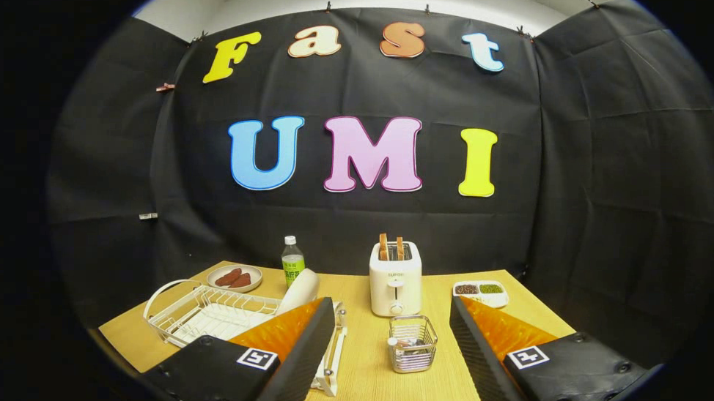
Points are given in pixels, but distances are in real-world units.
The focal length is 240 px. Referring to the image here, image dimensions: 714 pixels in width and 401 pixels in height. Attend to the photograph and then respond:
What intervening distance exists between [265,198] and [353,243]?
372 millimetres

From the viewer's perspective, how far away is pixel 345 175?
2.700 ft

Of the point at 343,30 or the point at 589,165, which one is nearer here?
the point at 589,165

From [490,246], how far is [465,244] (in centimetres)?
11.6

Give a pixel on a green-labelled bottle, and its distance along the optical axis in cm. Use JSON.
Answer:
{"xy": [292, 261], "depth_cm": 57.4}

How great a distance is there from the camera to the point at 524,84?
2.468ft

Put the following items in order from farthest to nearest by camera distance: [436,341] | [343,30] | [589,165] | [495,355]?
[343,30], [589,165], [436,341], [495,355]

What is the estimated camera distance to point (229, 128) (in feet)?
2.673

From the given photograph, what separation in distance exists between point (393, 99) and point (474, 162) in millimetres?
402

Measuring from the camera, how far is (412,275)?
47.9 centimetres

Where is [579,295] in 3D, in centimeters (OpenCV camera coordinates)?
(82.7, 42.8, 54.2)

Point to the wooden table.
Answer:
[376, 399]

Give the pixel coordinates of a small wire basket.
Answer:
[413,343]

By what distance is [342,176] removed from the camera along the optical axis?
0.823 m

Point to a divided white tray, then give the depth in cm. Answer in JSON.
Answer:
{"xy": [480, 291], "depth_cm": 55.7}

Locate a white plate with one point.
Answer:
[300, 290]

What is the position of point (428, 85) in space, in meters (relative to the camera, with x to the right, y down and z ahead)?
(0.249, -0.502, 0.776)

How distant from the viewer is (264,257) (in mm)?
869

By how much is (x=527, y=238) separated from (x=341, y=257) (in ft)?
2.599

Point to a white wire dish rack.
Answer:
(215, 312)

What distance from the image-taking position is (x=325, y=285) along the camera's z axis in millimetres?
713

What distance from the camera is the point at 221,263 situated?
0.846 meters

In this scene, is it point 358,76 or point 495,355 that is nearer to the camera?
point 495,355
